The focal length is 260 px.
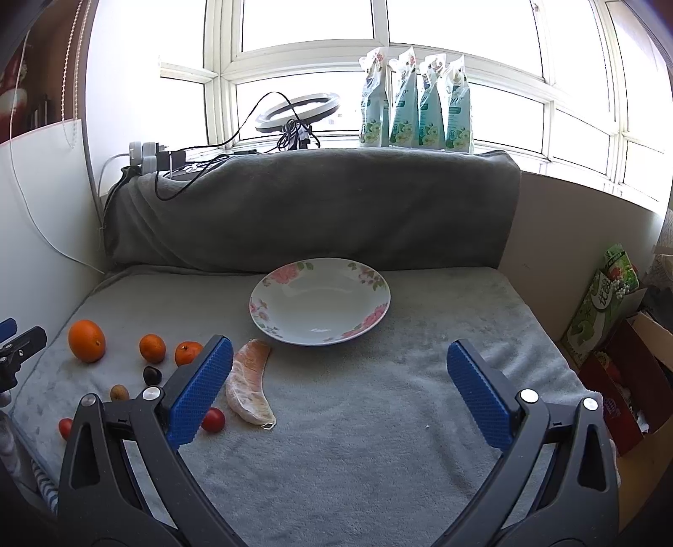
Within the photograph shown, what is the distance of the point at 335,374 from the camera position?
0.25 metres

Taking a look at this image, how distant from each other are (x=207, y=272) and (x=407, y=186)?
0.37m

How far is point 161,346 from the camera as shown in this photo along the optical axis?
0.25 m

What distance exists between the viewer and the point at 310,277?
384mm

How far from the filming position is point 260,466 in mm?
159

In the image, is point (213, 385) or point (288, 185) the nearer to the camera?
point (213, 385)

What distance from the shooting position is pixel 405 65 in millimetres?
404

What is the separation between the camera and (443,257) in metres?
0.41

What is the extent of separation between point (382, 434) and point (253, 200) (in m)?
0.33

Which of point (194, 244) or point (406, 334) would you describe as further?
point (194, 244)

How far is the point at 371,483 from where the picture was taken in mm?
146

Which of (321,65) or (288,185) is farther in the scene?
(321,65)

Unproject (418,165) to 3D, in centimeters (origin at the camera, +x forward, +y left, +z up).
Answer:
(33.5, -11.4, 14.2)

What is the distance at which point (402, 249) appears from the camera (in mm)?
403

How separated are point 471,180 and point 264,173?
0.30 metres

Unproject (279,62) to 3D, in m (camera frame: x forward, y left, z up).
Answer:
(0.819, 0.242, 0.847)

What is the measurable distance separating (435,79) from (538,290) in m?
0.50

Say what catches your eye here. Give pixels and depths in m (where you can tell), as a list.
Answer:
- grey cushion (311, 206): 0.370 m
- plate (269, 320): 0.300 m
- peeled pale-orange fruit segment (248, 387): 0.220 m
- green carton (602, 303)
- grey blanket (379, 442): 0.178 m
